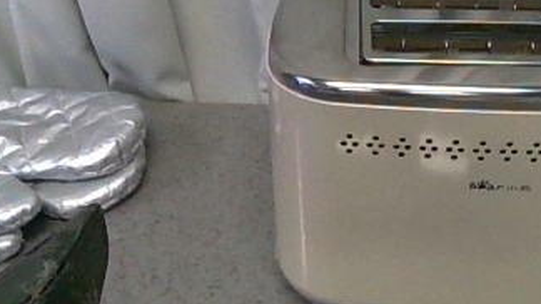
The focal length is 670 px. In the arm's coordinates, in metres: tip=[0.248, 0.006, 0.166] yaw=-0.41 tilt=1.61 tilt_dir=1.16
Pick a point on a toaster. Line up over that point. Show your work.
Toaster: pixel (488, 136)
Where the gripper would land: below the picture
Gap right in the picture ~ 0.074 m
Gap up in the picture ~ 0.197 m
Picture right, in the arm's axes = (cos(yaw), sin(yaw)) = (cos(-0.41), sin(-0.41)) = (0.917, -0.399)
Picture up, in the arm's axes = (-sin(yaw), cos(yaw)) = (0.399, 0.917)
Move = gap right * picture right + gap up * picture up = 0.074 * (0.917, -0.399) + 0.197 * (0.399, 0.917) = (0.146, 0.151) m
New position = tip + move = (0.248, 0.006) + (0.146, 0.151) = (0.394, 0.157) m
Distance to move = sqrt(0.146**2 + 0.151**2) = 0.210 m
Already lined up (within 0.02 m)? 0.210 >= 0.02, so no
